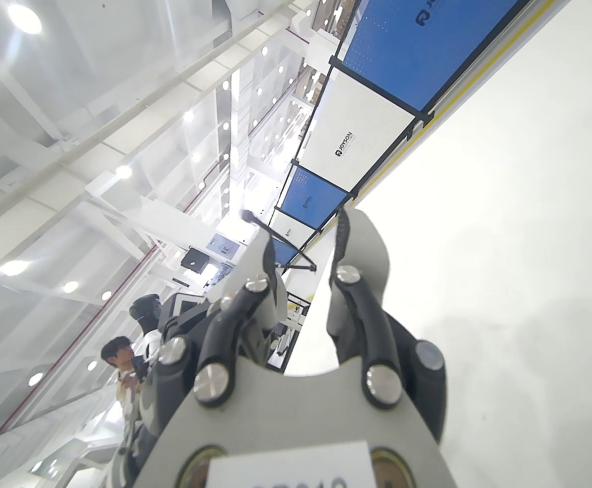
What distance separates the spot at pixel (100, 289) from the camera? Use a full sentence.
The camera is separated from the spot at pixel (100, 289) by 21.3 ft.
is the spot at pixel (352, 163) more distant from the lens than the spot at pixel (219, 238)
(Y/N)
N.
How far away from the viewer does the spot at pixel (367, 174) sit? Use a full sentence.
Along the camera's viewing axis, the spot at pixel (367, 174) is 9.6 ft out.
how far the spot at pixel (100, 289) from the spot at pixel (367, 174)
Use a full sentence.
The distance from the spot at pixel (100, 289) to the spot at pixel (367, 174) is 24.9 ft.
How far off is the spot at pixel (558, 451) from whoever took this picture? Use a full sentence.
Measured from the camera, the spot at pixel (558, 451) is 0.4 ft away.
how far is the spot at pixel (121, 4) from the spot at pixel (219, 238) in real life
Use a full sentence.
The vector from the spot at pixel (219, 238) to the spot at pixel (121, 4) has a length of 15.4 ft.
What depth would a depth sensor at the camera report for the spot at pixel (121, 4)? Use a full sentence.
The scene depth at the spot at pixel (121, 4) is 12.9 ft.
